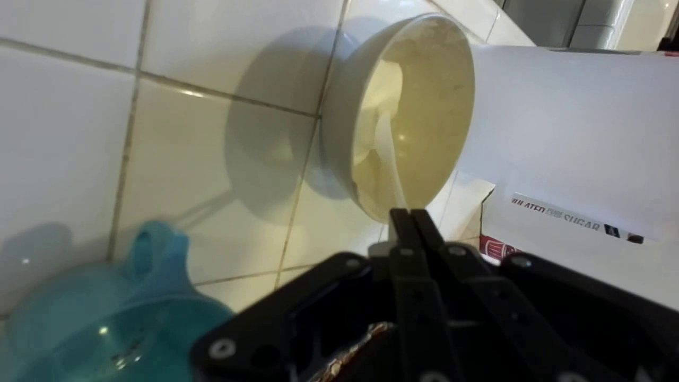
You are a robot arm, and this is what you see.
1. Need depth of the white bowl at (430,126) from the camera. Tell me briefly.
Along the camera's viewing axis, the white bowl at (430,126) is 27.9 centimetres out.
